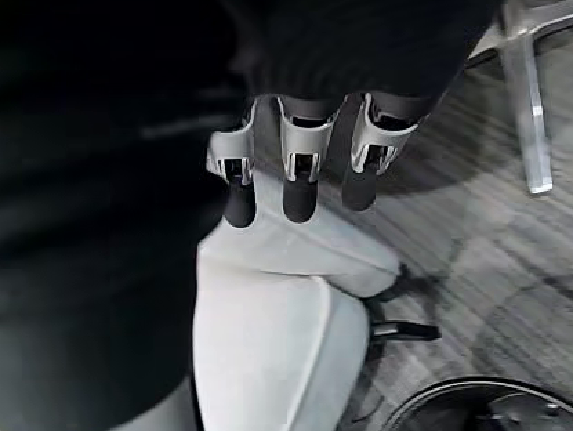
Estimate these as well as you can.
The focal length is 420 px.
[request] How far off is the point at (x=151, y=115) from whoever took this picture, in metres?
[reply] 0.052 m
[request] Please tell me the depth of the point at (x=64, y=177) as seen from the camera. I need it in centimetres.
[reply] 4.8 cm
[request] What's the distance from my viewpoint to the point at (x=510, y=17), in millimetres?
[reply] 578 mm
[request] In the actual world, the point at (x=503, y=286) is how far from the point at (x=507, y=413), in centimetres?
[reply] 17.0 cm
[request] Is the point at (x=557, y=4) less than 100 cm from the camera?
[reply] yes
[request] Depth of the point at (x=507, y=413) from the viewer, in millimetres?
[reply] 542 mm
